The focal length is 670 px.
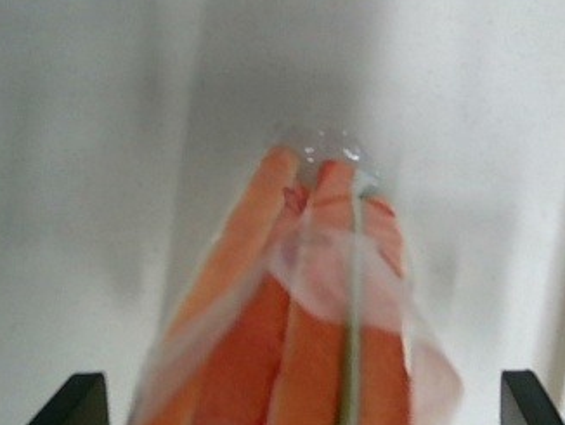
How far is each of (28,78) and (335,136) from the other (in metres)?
0.09

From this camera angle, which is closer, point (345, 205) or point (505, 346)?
point (345, 205)

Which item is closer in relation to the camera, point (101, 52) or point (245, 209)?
point (245, 209)

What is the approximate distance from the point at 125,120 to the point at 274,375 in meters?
0.10

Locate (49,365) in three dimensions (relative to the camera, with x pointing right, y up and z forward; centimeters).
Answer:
(-6.9, -4.5, 21.3)

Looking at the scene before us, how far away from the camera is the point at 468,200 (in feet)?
0.65

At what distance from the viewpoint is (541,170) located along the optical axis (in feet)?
0.64

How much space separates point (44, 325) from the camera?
0.21m

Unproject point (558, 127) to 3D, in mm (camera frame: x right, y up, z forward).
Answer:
(84, 26, 194)

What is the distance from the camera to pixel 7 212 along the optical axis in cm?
20.7

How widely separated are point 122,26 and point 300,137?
6.2 cm

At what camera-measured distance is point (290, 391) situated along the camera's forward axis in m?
0.12

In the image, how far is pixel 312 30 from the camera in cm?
19.5

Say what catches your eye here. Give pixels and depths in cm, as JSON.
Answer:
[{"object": "sandwich", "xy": [295, 389], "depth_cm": 12.3}]

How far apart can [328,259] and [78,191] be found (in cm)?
9.5

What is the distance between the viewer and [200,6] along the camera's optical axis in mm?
195

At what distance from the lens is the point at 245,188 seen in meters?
0.18
